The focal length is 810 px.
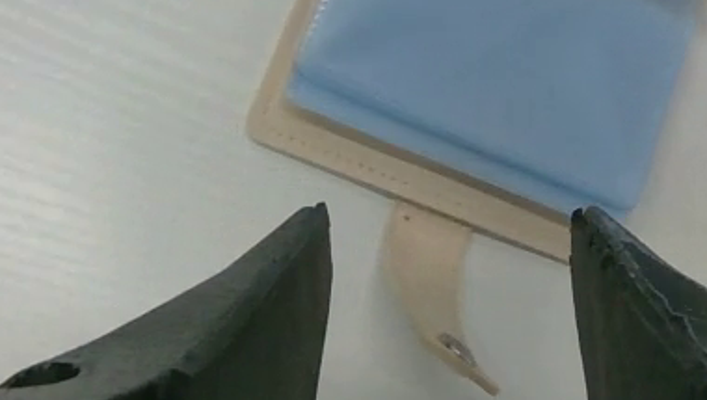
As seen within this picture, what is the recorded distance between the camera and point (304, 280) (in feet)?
0.41

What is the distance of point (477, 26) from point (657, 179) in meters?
0.07

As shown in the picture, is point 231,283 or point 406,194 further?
point 406,194

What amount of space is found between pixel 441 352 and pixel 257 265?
0.337 ft

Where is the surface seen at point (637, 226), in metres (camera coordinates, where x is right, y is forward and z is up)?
(0.079, 0.218, -0.007)

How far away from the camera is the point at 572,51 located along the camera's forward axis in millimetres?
200

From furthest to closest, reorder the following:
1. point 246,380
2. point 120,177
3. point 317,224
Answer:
point 120,177, point 317,224, point 246,380

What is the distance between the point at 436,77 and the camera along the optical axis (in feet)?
0.63

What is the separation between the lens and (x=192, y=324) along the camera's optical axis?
94 mm

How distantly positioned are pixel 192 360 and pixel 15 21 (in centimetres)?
12.7

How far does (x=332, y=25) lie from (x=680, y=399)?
132 millimetres

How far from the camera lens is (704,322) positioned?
0.09 meters

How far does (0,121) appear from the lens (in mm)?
184

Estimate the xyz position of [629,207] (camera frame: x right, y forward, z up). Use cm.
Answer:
(7.3, 20.6, -0.2)

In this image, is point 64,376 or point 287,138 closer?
point 64,376

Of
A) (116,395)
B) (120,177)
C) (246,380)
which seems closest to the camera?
(116,395)

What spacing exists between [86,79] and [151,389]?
0.425 ft

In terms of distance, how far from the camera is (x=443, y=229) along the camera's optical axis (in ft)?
0.67

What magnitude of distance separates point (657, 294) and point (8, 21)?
0.15 meters

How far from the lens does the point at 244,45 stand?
192 mm

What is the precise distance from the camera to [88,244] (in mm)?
190

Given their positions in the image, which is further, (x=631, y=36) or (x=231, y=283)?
(x=631, y=36)

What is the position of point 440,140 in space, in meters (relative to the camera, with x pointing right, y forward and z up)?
(0.021, 0.194, 0.015)
